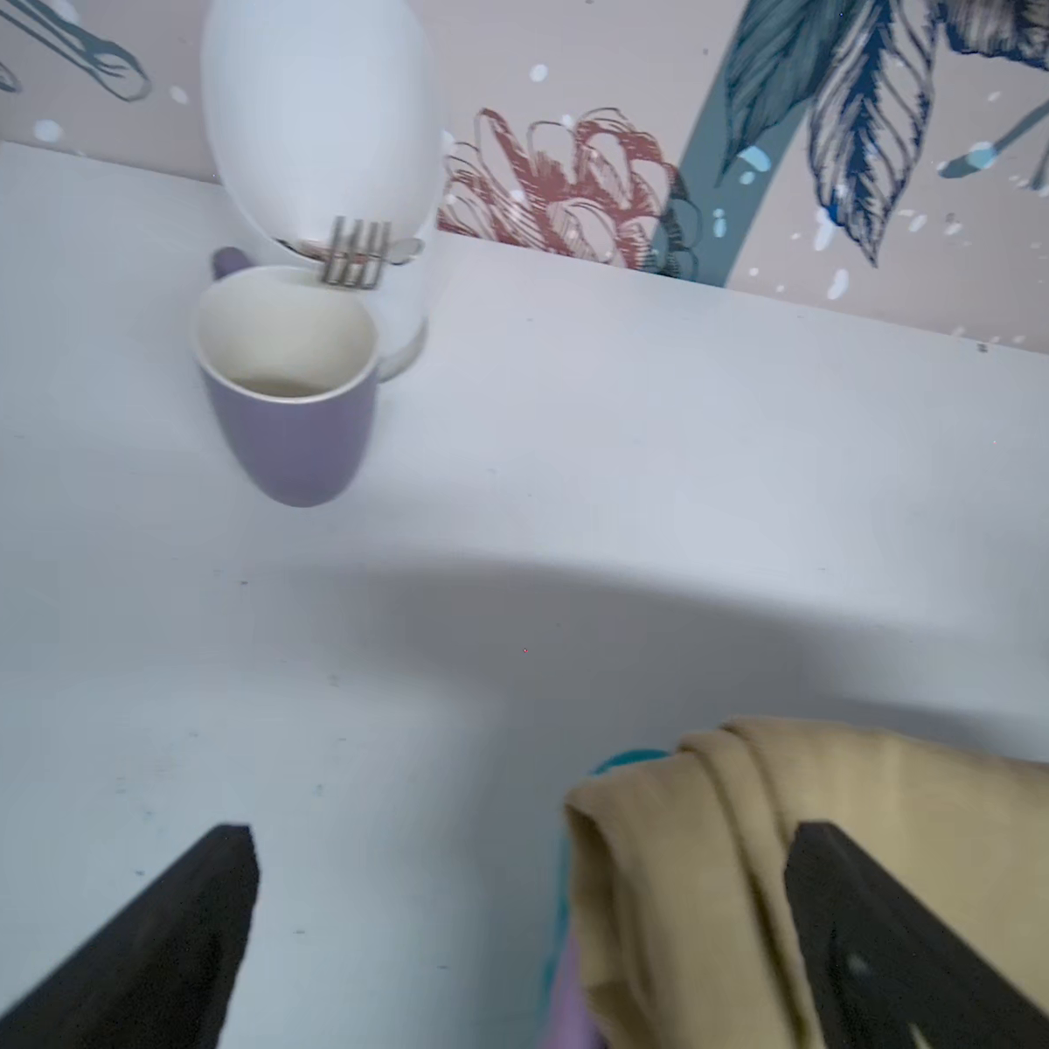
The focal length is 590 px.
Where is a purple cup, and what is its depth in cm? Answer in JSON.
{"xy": [281, 333], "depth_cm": 30.8}
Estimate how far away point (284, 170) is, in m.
0.329
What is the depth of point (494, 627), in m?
0.335
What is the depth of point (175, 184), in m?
0.443
